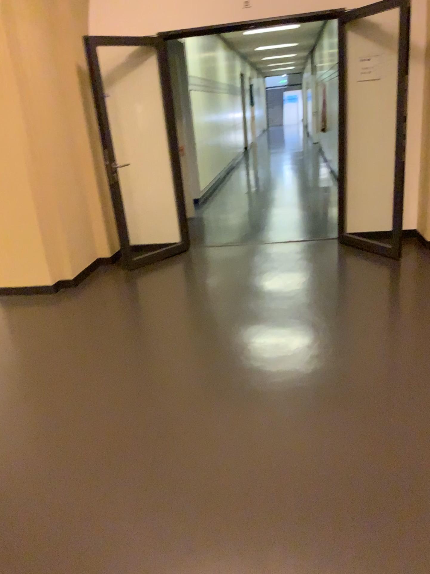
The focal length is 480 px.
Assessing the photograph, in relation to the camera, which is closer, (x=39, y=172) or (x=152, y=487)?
(x=152, y=487)

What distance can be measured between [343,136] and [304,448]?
11.6ft

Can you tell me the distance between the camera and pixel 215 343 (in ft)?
10.6

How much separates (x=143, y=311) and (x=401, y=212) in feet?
8.02

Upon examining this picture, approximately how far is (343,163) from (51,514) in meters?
4.14

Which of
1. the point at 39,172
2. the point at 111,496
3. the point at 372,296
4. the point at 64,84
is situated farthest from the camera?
the point at 64,84

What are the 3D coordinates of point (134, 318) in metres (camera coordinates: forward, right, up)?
(3.78, -0.64, -0.25)

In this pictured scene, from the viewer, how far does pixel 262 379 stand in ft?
9.08

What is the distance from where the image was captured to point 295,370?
282 centimetres

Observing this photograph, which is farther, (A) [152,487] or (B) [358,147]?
(B) [358,147]

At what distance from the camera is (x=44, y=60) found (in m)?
4.15

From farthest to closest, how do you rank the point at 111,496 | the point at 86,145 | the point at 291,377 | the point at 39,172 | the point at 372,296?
the point at 86,145 > the point at 39,172 > the point at 372,296 > the point at 291,377 > the point at 111,496

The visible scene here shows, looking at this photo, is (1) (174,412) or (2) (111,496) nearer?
(2) (111,496)

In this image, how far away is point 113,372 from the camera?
3008mm

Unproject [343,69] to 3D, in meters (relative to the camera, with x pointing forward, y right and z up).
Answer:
(4.58, 1.23, 2.09)

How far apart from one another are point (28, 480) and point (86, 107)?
365 cm

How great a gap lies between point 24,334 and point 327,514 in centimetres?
271

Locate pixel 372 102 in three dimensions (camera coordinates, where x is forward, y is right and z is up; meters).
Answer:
(4.58, 1.51, 1.76)

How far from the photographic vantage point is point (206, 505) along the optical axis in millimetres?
1925

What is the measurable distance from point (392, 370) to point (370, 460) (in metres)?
0.78

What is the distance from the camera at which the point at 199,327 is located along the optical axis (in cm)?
350

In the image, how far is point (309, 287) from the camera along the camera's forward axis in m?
4.02

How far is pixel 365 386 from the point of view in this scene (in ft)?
8.55
